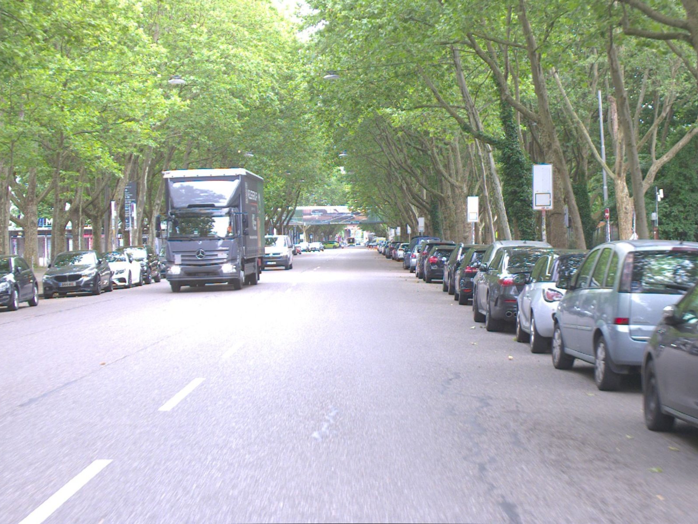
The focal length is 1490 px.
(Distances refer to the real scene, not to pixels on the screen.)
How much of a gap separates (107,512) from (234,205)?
3905 cm

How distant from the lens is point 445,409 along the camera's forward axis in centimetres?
1352

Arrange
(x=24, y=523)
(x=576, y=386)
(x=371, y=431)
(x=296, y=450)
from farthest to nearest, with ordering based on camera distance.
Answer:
(x=576, y=386), (x=371, y=431), (x=296, y=450), (x=24, y=523)

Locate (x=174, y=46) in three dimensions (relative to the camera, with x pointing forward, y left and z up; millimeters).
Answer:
(72143, 8422, 10330)

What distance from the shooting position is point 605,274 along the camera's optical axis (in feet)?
55.3

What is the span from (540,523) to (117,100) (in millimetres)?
48683

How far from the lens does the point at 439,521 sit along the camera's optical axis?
26.6ft

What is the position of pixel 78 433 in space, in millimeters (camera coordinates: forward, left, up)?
(11682, 2113, -1331)

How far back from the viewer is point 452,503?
8746mm

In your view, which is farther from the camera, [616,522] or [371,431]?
[371,431]

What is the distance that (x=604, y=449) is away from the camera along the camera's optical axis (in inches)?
447

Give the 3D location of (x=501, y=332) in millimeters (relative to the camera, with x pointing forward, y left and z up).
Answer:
(25821, -2634, -1218)

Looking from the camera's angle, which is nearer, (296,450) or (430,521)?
(430,521)

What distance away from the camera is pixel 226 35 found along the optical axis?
7061cm

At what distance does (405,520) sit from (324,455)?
8.49ft

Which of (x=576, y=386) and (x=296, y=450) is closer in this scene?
(x=296, y=450)

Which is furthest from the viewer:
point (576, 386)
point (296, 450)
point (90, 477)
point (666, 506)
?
point (576, 386)

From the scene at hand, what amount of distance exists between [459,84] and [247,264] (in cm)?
1907

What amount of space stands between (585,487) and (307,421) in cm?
364

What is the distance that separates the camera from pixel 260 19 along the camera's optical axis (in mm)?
72463

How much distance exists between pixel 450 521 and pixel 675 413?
448cm

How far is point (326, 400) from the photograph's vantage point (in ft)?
46.5

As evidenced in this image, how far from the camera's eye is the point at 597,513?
337 inches
